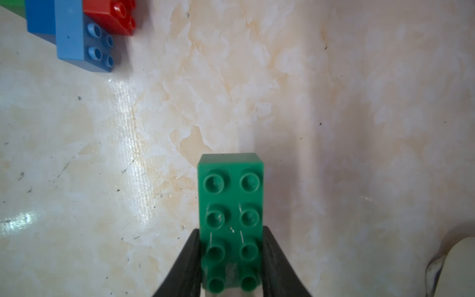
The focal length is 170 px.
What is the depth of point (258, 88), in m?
0.168
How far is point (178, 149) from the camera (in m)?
0.166
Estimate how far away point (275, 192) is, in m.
0.181
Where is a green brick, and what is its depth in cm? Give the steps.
Location: (230, 173)
Opposite edges: (200, 224), (262, 222)
Size in the image = sqrt((262 - 200)**2 + (224 - 222)**2) = 62 px
True size ~ 3.1 cm
Depth = focal length * true size / size in the image = 170 * 3.1 / 62 = 8.5 cm
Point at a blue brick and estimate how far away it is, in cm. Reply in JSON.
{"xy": [84, 43], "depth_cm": 12.2}
